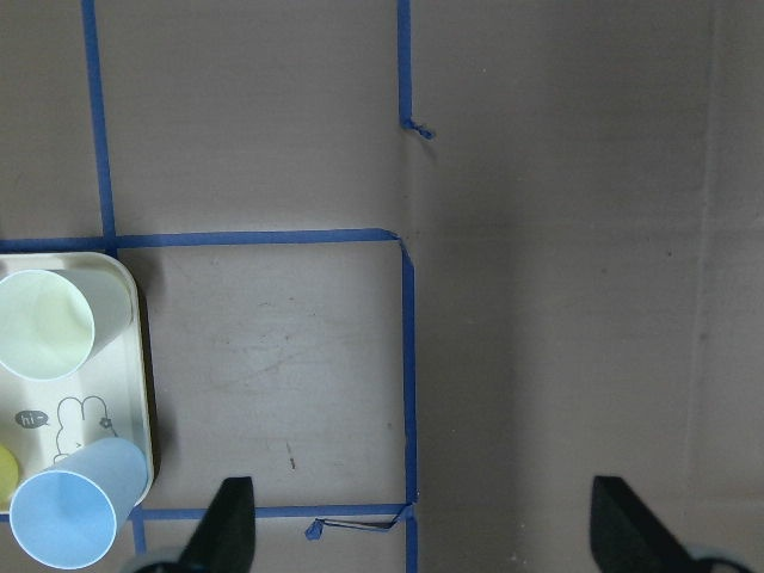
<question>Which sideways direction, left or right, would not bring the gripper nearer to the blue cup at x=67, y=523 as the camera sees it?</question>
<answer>Right</answer>
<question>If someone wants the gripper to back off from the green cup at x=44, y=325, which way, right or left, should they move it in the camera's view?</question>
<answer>Right</answer>
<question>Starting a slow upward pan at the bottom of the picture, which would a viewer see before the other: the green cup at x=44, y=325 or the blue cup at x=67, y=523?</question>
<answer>The blue cup</answer>
